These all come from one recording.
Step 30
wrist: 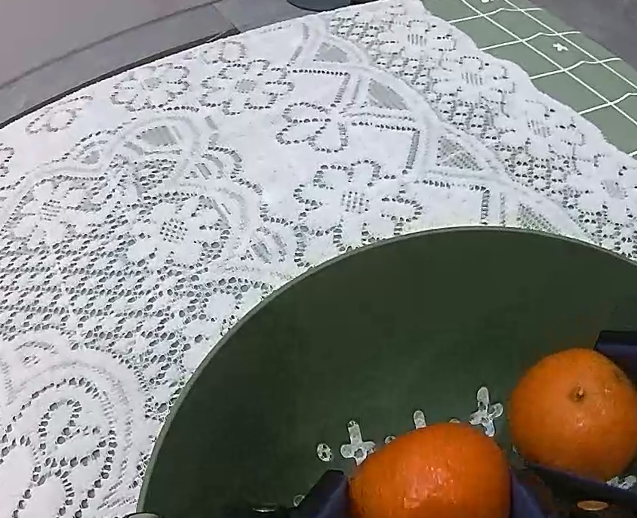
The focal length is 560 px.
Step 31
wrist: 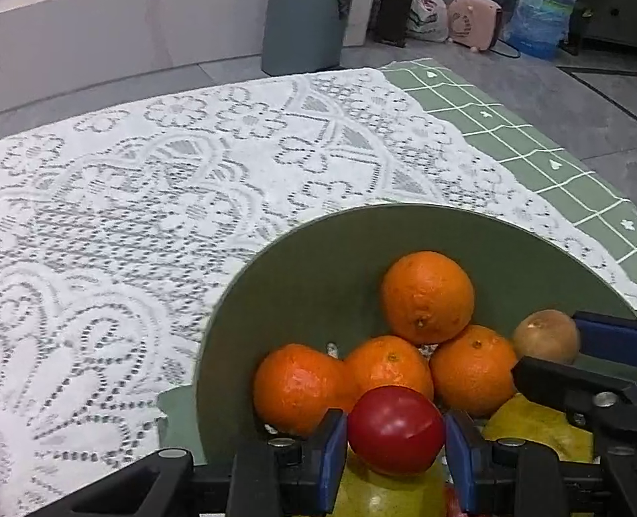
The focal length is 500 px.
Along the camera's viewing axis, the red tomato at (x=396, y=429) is 13.6 cm out.
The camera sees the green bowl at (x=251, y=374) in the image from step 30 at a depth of 15.7 cm.
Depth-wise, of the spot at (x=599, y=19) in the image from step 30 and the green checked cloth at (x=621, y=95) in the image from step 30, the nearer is the green checked cloth at (x=621, y=95) in the image from step 30.
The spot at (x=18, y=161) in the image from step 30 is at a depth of 34.7 cm.
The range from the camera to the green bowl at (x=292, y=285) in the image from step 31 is 21.6 cm.
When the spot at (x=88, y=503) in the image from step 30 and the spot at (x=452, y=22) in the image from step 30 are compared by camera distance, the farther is the spot at (x=452, y=22) in the image from step 30.
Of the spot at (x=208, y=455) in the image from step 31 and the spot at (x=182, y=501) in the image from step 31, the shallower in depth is the spot at (x=182, y=501) in the image from step 31.
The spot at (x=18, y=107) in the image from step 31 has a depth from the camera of 124.2 cm.
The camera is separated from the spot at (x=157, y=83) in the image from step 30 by 39.1 cm.
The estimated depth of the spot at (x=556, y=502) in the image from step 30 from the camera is 10.9 cm.
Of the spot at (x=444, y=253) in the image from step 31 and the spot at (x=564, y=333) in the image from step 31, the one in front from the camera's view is the spot at (x=564, y=333) in the image from step 31.
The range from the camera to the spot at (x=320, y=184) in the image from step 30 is 31.0 cm.
